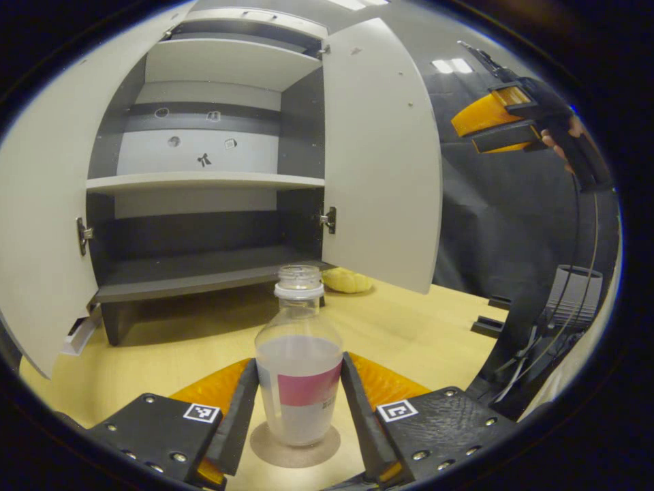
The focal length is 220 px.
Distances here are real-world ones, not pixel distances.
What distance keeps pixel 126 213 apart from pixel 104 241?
0.468 ft

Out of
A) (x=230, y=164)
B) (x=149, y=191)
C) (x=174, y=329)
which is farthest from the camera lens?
(x=230, y=164)

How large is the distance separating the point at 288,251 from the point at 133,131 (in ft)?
2.063

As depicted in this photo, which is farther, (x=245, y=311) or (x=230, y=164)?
(x=230, y=164)

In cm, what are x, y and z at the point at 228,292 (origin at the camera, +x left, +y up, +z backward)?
(26.7, -14.9, -54.0)

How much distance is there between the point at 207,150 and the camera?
51.1 centimetres

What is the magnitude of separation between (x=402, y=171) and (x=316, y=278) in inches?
11.38

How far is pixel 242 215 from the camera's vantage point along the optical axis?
0.600 metres

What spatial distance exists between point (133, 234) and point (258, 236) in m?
0.379

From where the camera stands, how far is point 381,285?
67.5cm

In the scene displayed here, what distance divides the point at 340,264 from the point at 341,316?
0.471ft

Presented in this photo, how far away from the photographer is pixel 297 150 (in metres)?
0.565

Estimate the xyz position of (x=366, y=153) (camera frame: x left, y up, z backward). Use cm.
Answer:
(-8.1, 19.7, -37.6)

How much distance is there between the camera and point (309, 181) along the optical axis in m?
0.439

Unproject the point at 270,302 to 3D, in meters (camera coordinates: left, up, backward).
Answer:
(0.141, -0.165, -0.521)

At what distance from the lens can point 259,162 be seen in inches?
24.50

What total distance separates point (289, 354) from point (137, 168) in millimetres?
647

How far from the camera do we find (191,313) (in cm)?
41.4

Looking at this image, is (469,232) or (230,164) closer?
(230,164)

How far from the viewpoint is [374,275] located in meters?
0.395

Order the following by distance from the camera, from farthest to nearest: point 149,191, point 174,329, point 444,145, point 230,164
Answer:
point 444,145
point 230,164
point 149,191
point 174,329

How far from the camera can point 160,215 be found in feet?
1.483

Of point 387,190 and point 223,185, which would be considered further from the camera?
point 223,185
